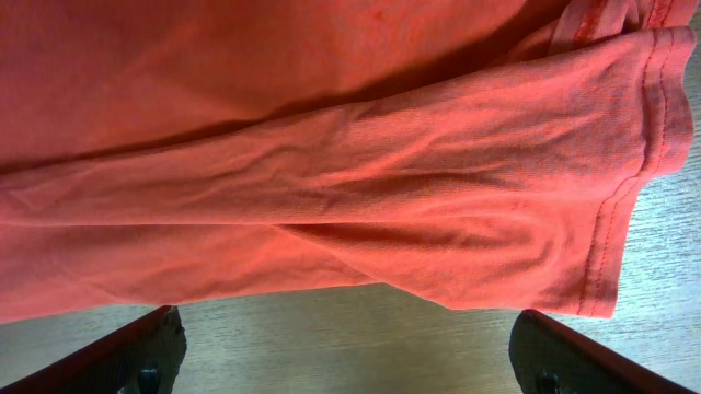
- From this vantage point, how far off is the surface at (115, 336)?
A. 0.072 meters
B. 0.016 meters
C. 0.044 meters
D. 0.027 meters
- A
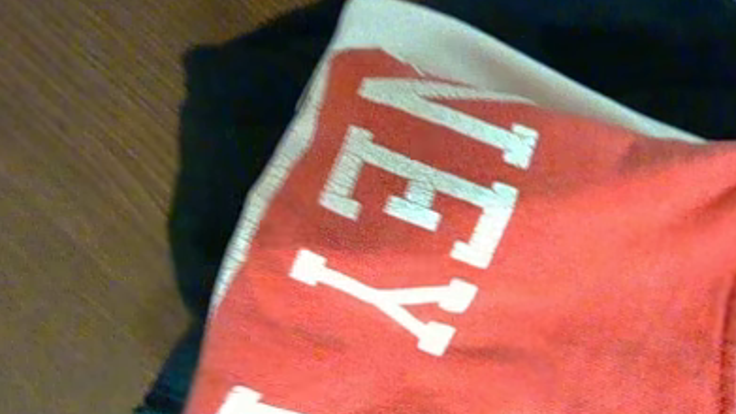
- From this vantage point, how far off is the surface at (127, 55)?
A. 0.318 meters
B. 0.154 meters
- A
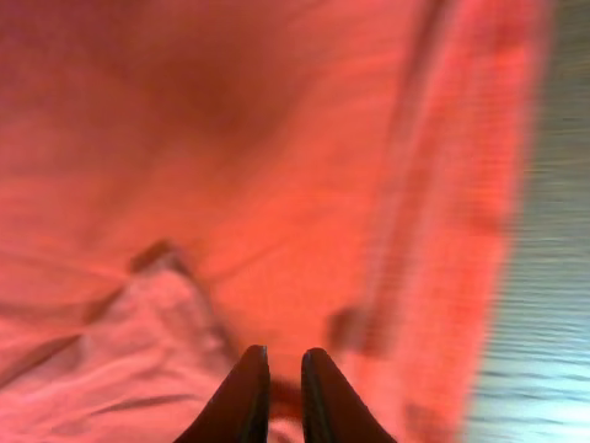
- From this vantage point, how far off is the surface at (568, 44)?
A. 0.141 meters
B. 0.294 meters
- A
